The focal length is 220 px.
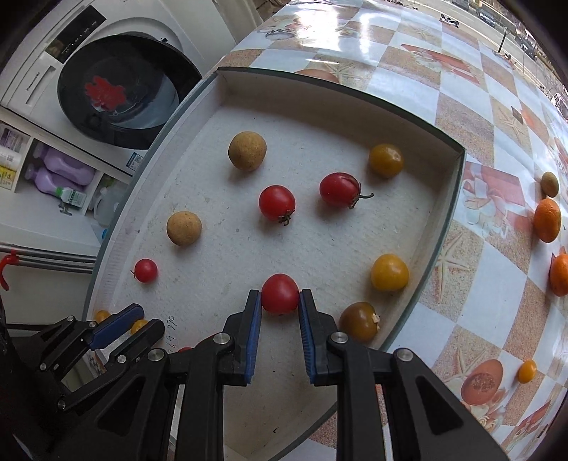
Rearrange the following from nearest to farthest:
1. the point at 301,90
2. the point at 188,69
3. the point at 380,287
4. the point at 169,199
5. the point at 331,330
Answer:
the point at 331,330 → the point at 380,287 → the point at 301,90 → the point at 169,199 → the point at 188,69

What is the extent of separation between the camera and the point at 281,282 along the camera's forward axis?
0.115 m

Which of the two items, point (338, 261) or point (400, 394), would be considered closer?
point (400, 394)

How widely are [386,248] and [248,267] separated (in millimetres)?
89

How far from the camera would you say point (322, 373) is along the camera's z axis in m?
0.064

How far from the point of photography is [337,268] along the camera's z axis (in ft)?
0.418

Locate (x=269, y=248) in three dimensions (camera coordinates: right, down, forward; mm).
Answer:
(-6, 4, 139)

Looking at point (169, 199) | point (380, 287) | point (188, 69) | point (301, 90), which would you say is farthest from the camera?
point (188, 69)

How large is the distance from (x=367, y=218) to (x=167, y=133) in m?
0.169

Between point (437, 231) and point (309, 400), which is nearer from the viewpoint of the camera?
point (437, 231)

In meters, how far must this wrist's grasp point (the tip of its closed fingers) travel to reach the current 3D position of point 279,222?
0.048

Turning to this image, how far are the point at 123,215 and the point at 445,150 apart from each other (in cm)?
24.8

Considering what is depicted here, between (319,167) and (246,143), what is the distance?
2.01 inches

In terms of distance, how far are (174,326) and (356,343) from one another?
0.137 metres

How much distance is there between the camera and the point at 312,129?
14.6 cm

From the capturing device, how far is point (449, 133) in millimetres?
122

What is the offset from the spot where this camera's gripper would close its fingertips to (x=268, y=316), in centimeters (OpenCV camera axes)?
(-0.7, 1.0, 0.3)

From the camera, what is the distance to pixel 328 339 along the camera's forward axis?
78mm

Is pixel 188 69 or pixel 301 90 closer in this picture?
pixel 301 90

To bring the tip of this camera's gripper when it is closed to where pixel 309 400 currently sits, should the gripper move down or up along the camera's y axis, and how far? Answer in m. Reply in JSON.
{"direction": "down", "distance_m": 0.070}

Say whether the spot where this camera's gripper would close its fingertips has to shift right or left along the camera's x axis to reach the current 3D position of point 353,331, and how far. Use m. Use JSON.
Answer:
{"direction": "right", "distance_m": 0.039}

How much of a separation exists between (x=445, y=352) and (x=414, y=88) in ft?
0.718

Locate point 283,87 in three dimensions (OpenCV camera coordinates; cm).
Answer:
(0.4, -12.1, 13.9)

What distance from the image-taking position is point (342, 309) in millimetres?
123

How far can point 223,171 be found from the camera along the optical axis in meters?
0.159

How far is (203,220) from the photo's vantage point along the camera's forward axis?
15.5 centimetres

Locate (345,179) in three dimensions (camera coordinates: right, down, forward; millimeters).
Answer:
(37, -35, 115)
